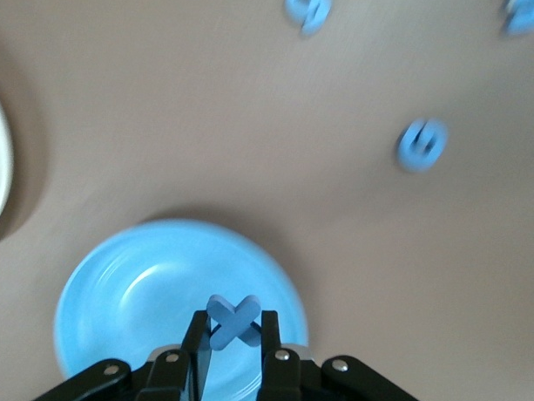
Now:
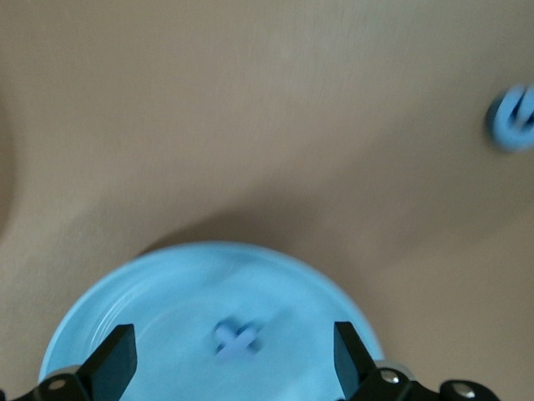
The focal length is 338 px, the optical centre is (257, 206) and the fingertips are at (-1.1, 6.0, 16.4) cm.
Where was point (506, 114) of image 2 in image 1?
[408, 141]
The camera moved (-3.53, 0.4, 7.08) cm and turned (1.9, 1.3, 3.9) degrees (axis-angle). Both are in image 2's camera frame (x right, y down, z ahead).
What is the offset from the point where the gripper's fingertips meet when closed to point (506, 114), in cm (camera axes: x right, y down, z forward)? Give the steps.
In image 1: (408, 141)
Lens distortion: small
With the camera's turn undone = (408, 141) rotated by (-1.9, -1.3, -3.9) degrees = (394, 143)
Disparity in x = 394 - 506 = -112 px
Pixels from centre = 394 - 257 = 137 px
Depth = (focal length * move right - pixels from centre * move ahead) / disparity = (338 * (-3.53) - 137 * 7.08) / (-112) = (-1193.14 - 969.96) / (-112) = -2163.1 / (-112) = 19.3 cm
Right of the camera: about 14.4 cm
Down from the camera: about -5.3 cm
From the fingertips = (right, down, depth) - fingertips = (14.4, -5.3, 19.3) - (-1.1, 6.0, 16.4) = (15.5, -11.3, 2.9) cm
If I closed now, would that point be between the fingertips? no
